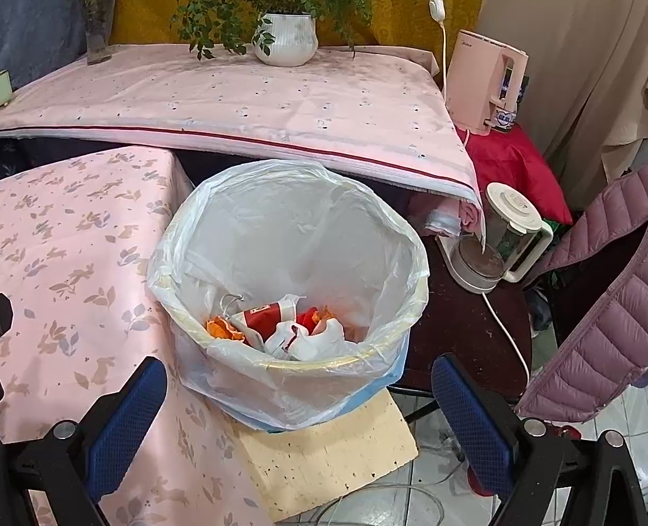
How much further from the lens than the white plastic bag near 298,209 is the pink appliance near 484,82 (centimeters)?
=> 20.0 centimetres.
What is the Euclidean distance between the potted plant near 286,37 and the flower vase near 99,29 (centimeters)?
=> 78.9 centimetres.
how far is it the pink appliance near 484,82 to the white plastic bag near 298,209
Answer in centimeters.
=> 56.8 centimetres.
Work out which of the potted plant near 286,37 and the flower vase near 99,29 is closer to the camera.
=> The potted plant.
If I drew a straight line from point 431,184 to point 171,35, how long would it be (centimeters)?
=> 114.9 centimetres.
Give the depth of point 431,184 relative to the camera. Answer in centimeters.
=> 39.3 centimetres.
